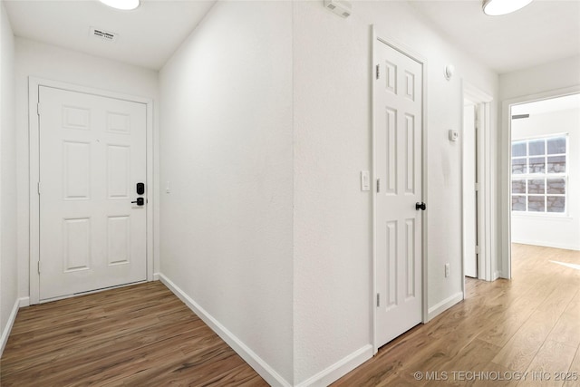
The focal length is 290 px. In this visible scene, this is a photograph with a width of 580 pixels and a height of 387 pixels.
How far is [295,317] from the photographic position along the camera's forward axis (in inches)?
57.1

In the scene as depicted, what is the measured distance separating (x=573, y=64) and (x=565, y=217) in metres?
3.46

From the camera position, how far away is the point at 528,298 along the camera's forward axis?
282 centimetres

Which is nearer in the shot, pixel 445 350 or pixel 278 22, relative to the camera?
pixel 278 22

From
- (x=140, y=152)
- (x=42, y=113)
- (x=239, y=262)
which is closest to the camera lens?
(x=239, y=262)

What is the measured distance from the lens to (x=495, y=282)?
3330 millimetres

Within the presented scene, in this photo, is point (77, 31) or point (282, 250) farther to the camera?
point (77, 31)

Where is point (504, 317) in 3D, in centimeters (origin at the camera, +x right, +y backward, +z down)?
(180, -240, 104)

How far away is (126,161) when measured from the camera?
10.5 feet

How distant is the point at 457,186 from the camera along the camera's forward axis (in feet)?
9.00

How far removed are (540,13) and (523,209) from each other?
480 cm

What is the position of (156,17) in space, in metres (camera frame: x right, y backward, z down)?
(-1.10, -2.36, -1.45)

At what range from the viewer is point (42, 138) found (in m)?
2.76

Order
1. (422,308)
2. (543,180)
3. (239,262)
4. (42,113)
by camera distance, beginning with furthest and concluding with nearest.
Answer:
(543,180) > (42,113) > (422,308) > (239,262)

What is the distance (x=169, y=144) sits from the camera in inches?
122

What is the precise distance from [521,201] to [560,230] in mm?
850

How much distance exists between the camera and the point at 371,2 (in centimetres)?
184

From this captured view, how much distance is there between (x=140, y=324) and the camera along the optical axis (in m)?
2.34

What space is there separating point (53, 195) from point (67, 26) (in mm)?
1558

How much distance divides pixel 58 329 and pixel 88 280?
0.83 meters

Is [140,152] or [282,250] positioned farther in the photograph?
[140,152]

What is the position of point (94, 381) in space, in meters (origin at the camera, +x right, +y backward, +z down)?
(-1.13, -1.66, 1.09)

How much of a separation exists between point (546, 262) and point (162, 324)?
5.17 m
